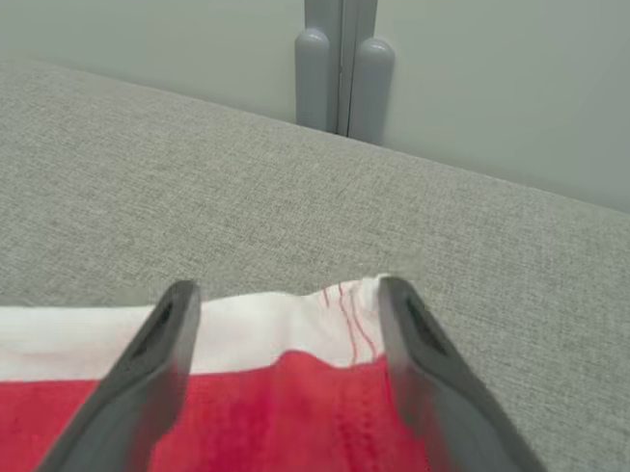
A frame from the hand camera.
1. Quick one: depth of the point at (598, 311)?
17.0cm
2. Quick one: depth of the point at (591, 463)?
13.6cm
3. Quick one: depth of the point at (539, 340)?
16.0cm
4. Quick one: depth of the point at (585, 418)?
14.4cm
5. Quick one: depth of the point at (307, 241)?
18.3cm
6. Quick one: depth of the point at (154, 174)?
20.4cm
